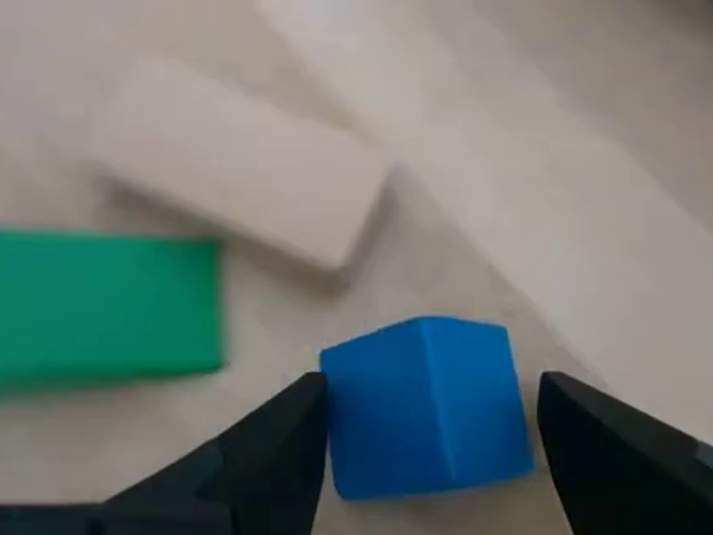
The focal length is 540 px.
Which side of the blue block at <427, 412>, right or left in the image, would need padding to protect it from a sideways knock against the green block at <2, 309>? Left
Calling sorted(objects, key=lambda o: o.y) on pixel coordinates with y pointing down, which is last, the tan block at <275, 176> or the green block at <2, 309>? The green block
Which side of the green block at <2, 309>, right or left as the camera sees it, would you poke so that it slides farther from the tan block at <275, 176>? Right
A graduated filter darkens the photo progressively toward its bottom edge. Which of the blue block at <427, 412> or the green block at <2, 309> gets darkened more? The blue block
